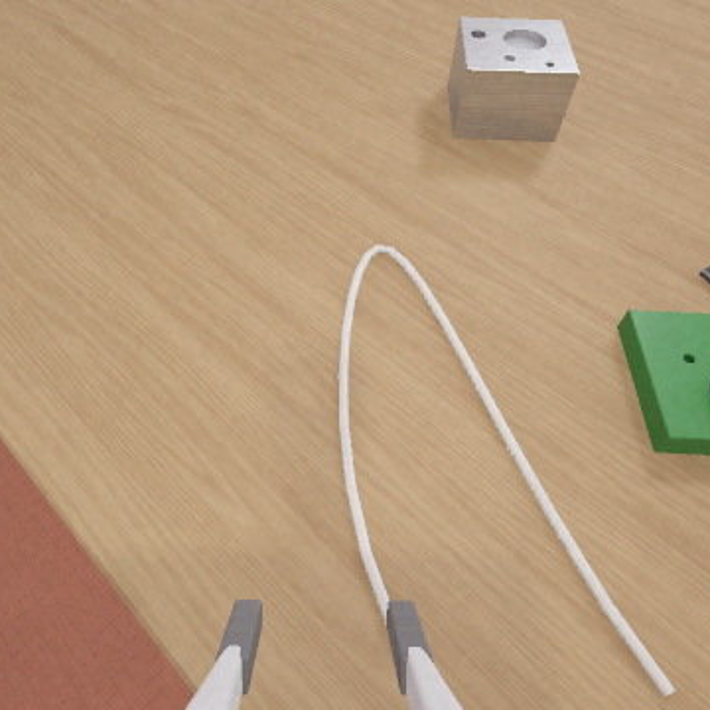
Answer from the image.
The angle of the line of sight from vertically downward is 36°.
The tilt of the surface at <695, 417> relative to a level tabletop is 0°.
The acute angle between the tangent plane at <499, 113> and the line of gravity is 0°.
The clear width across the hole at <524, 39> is 1 inch.
